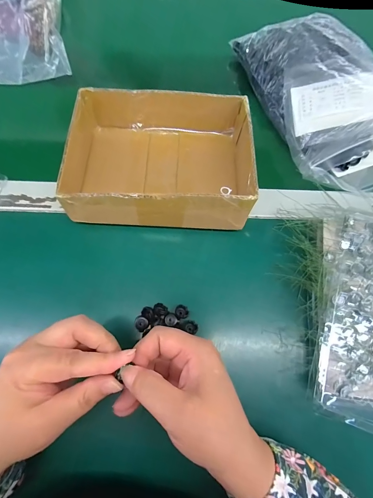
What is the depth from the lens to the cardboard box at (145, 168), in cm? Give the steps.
Edge pixels: (59, 169), (256, 169)
Physical span parallel to the image plane ≈ 23.4 cm
Span in pixels = 256 - 59 = 197 px
Focal length ≈ 250 px
Depth = focal length · physical span / span in pixels = 250 · 23.4 / 197 = 29.7 cm
